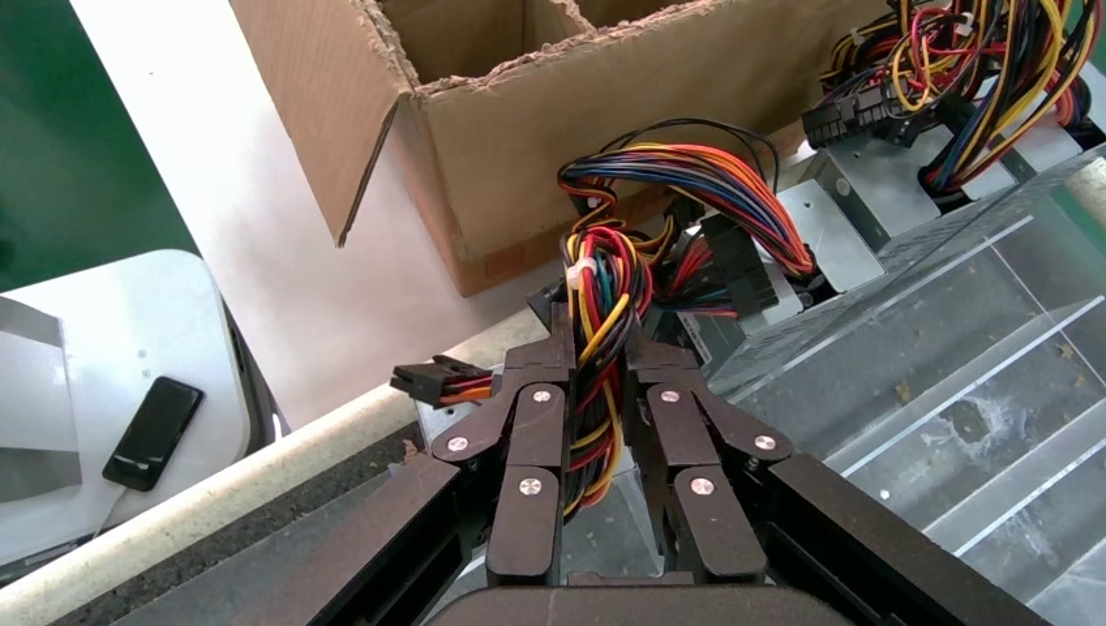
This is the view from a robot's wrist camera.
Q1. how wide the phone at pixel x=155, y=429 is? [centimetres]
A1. ~8.5 cm

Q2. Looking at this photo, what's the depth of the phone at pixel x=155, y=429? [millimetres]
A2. ~910 mm

